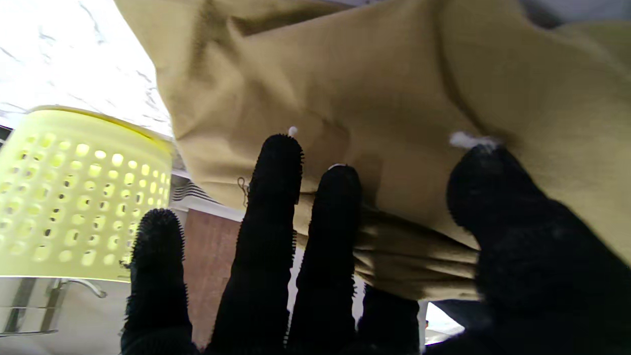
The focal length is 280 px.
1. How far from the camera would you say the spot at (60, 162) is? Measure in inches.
10.6
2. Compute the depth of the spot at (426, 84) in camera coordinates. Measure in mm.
113
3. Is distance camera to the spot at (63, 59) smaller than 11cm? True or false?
false
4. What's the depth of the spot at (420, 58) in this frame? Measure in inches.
4.4
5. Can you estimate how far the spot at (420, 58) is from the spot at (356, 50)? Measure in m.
0.027
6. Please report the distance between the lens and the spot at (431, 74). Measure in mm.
112
